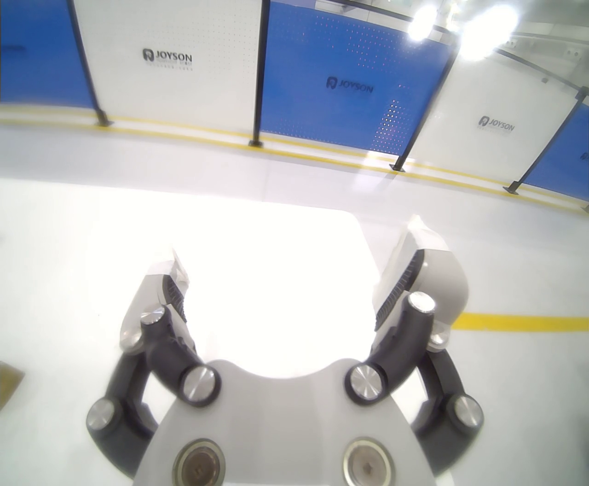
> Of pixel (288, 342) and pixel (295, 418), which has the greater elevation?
Pixel (295, 418).
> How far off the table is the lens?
28.6 cm.
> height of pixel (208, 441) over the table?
21.8 cm.
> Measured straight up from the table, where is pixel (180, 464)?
21.8 cm.
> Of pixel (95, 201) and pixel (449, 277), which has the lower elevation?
Pixel (95, 201).
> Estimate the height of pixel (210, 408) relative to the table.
21.7 cm.
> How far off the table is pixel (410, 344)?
21.9 cm.
